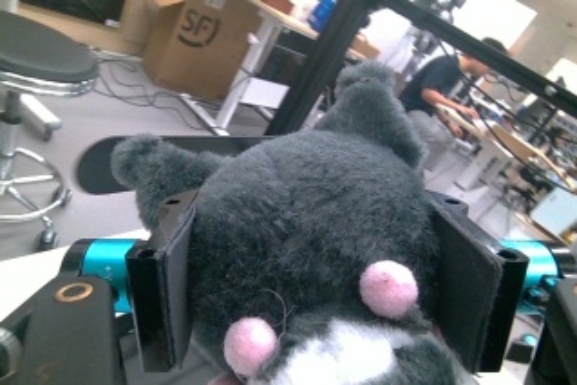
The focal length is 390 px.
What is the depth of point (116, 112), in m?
1.884
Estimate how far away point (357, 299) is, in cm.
8.2
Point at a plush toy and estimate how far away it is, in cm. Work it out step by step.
Location: (313, 250)
Edges: (193, 324), (436, 245)
Apparent size = √((436 − 193)² + (324 − 245)²) = 256 px
Actual size ≈ 5.8 cm
Distance = focal length × actual size / apparent size = 390 × 5.8 / 256 = 8.8 cm
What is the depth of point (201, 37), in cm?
235.9
